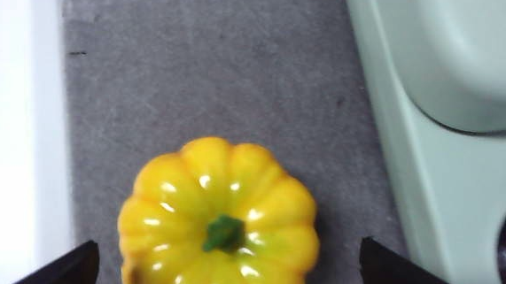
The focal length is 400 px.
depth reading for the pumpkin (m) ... 0.13
